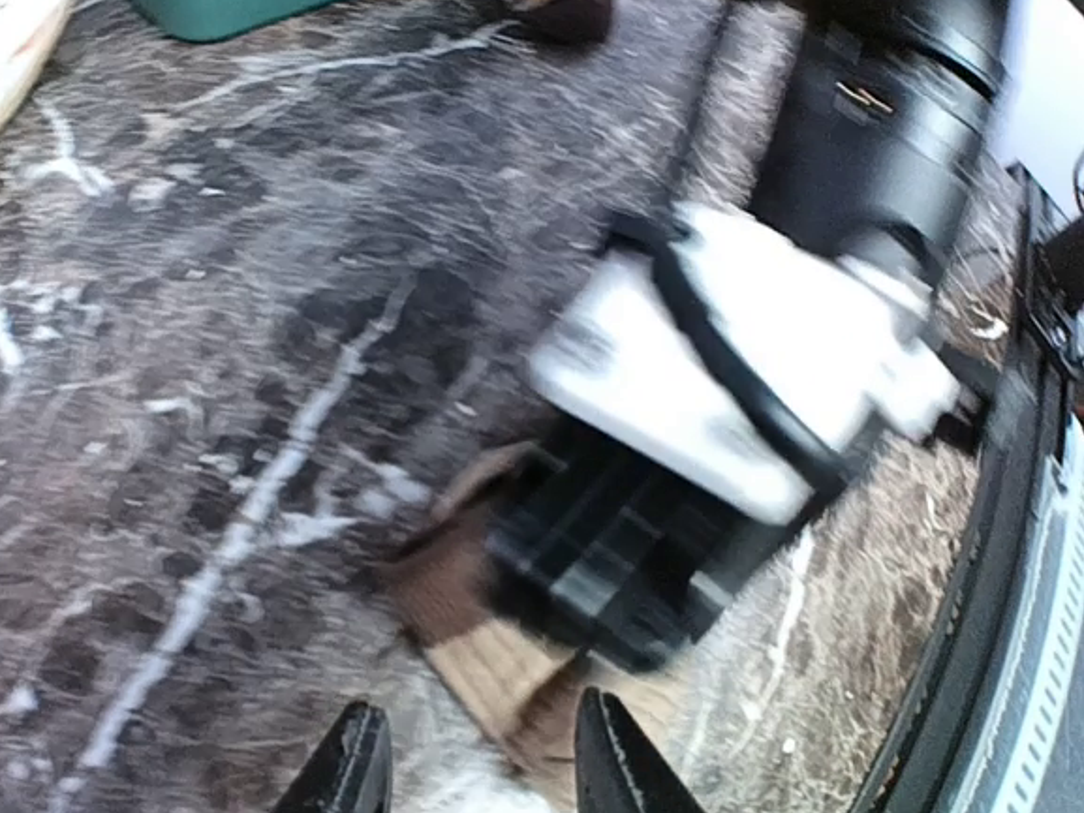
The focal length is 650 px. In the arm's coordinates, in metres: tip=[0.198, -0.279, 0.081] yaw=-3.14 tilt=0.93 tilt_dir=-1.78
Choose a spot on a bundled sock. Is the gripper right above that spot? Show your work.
Bundled sock: at (566, 0)
Going straight down, the gripper lands at: (409, 711)
Error right in the picture: about 0.062 m
Error up in the picture: about 0.313 m
Picture right, in the arm's axes = (cos(yaw), sin(yaw)) = (cos(-3.14), sin(-3.14)) = (-1.000, -0.002)
Picture up, in the arm's axes = (-sin(yaw), cos(yaw)) = (0.002, -1.000)
Move = error right * picture right + error up * picture up = 0.062 * (-1.000, -0.002) + 0.313 * (0.002, -1.000) = (-0.061, -0.313) m
Target = tip + move = (0.198, -0.279) + (-0.061, -0.313) = (0.137, -0.592) m
Distance to move = sqrt((-0.061)^2 + (-0.313)^2) = 0.319 m
Lined up (within 0.02 m)? 0.319 >= 0.02, so no
